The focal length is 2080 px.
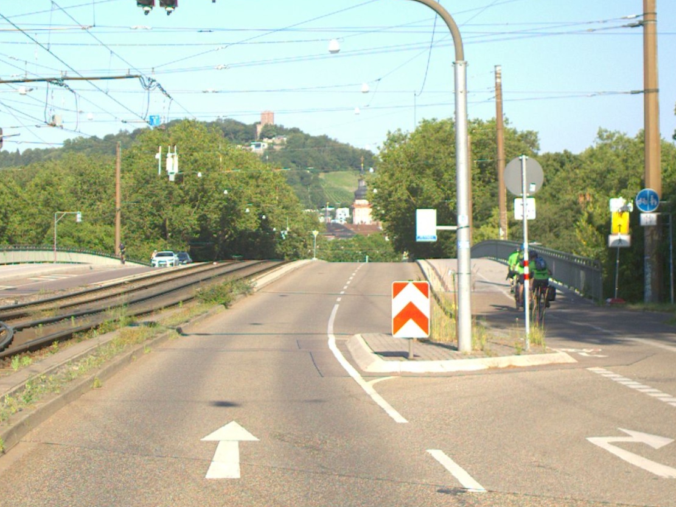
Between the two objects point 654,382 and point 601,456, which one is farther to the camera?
point 654,382

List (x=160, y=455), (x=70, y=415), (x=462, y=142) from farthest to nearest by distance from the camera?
(x=462, y=142) > (x=70, y=415) > (x=160, y=455)

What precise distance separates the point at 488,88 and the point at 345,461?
625 inches

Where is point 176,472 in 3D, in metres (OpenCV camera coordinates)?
(-1.15, 1.56, 14.88)

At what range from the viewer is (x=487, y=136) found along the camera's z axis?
30.8m

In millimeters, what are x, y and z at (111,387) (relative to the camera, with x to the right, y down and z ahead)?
(-2605, 1533, 23914)

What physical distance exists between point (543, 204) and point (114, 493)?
18518 mm

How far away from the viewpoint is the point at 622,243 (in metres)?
58.3

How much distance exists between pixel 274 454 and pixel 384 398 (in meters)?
6.79

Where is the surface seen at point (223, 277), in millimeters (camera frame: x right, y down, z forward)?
(-3315, 693, 60268)

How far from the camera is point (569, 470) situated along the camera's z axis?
15000 millimetres

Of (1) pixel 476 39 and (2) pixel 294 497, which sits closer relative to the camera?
(2) pixel 294 497

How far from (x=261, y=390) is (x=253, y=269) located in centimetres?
4940

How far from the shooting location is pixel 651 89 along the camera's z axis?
5679 centimetres

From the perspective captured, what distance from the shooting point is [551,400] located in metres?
22.9

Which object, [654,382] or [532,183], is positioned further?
[532,183]

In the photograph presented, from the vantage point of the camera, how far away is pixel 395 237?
2867 cm

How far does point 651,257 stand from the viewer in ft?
190

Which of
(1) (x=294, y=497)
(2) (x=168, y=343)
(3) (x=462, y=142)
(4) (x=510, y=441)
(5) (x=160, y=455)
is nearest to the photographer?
(1) (x=294, y=497)

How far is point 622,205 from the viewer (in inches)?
2342

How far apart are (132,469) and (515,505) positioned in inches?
128

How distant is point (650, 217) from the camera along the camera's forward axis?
57.5m

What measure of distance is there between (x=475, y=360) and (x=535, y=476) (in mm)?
14293
